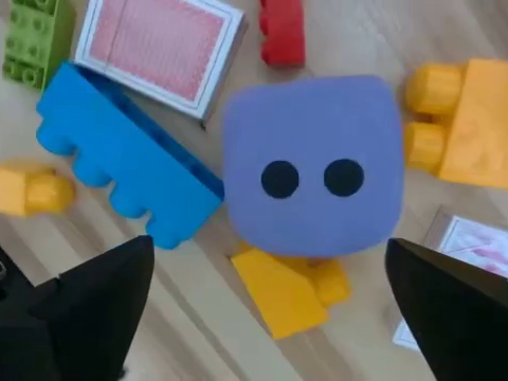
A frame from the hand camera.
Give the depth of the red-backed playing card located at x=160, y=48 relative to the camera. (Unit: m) 0.208 metres
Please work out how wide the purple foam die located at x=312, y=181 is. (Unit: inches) 3.1 inches
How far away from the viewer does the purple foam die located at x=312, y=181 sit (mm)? 151 millimetres
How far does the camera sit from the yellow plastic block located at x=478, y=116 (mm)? 175 millimetres
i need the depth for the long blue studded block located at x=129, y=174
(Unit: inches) 8.5 inches
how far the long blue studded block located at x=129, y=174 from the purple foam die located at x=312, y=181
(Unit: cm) 12.1 centimetres
